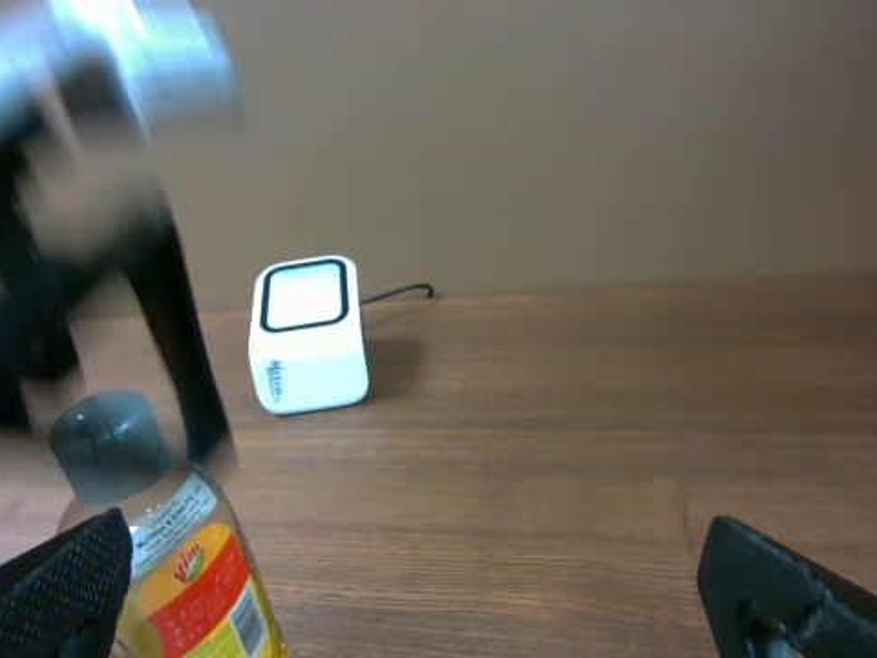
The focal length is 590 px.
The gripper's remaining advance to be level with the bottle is 6.8cm.
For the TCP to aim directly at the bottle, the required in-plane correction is 7.4cm left and 9.8cm down.
